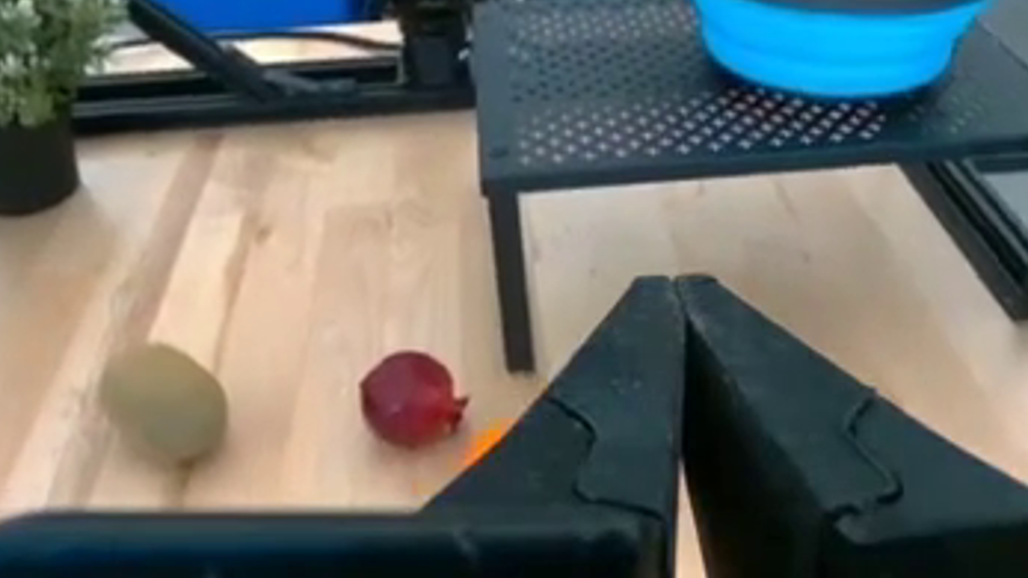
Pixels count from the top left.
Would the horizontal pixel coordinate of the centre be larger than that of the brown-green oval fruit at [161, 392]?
yes
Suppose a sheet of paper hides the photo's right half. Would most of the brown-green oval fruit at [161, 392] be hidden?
no
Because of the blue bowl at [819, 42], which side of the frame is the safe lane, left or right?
left
